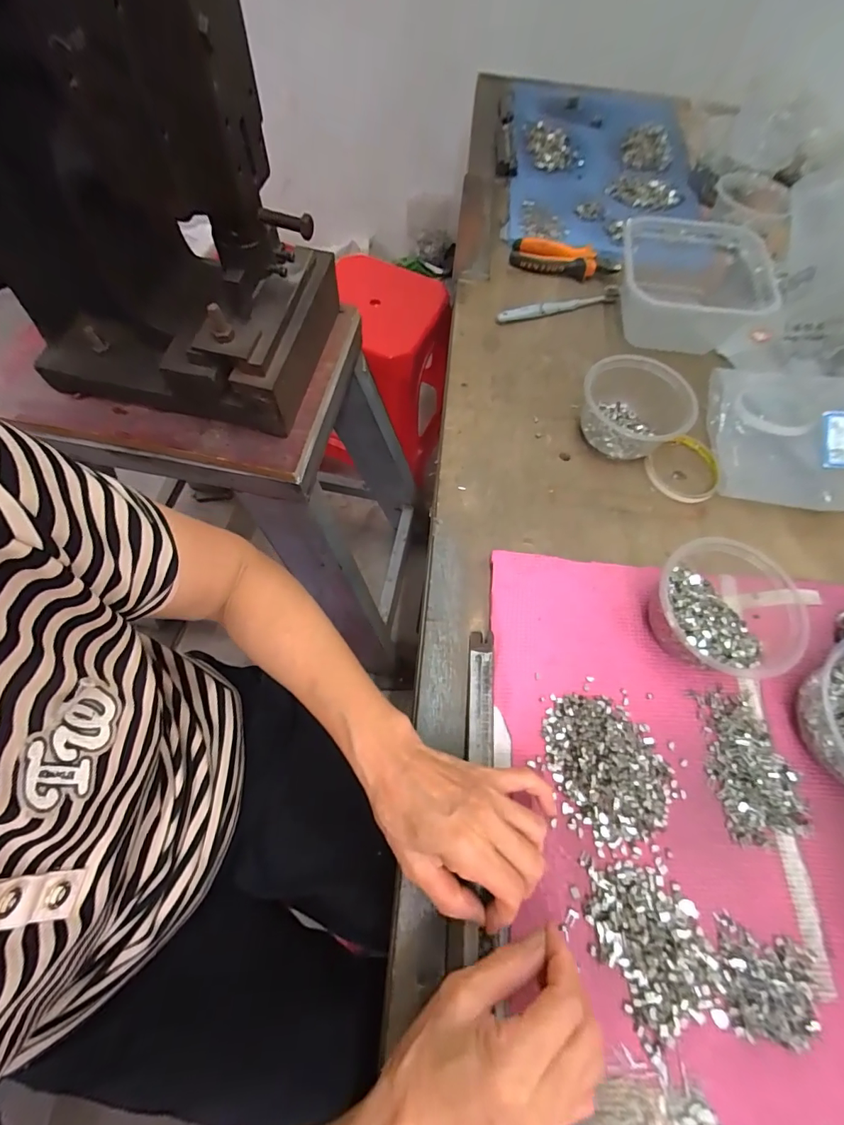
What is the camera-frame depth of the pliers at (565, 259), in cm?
62.2
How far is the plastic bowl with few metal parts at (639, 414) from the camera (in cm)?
48.7
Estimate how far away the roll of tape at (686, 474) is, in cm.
49.6
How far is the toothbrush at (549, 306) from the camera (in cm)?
59.5
